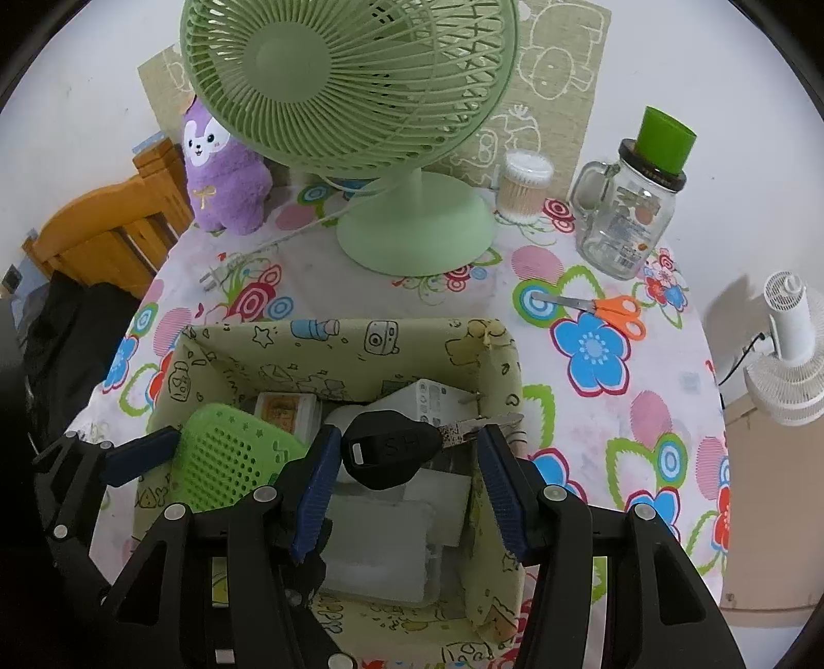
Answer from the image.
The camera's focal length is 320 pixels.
**Question:** A person stands across from the camera looking straight at it. To that person, is the fuzzy purple plush toy on the right or left side of the black key near (384, 446)?
**Answer:** Right.

**Question:** Measuring how far the black key near (384, 446) is from the fuzzy purple plush toy, with the tape's end hooked on the fuzzy purple plush toy, which way does the tape run across the photo: right or left?
**Answer:** Right.

**Question:** If a horizontal line swept down the image from its top edge, which would it touch first, the black key near (384, 446) or the fuzzy purple plush toy?
**Answer:** The fuzzy purple plush toy.

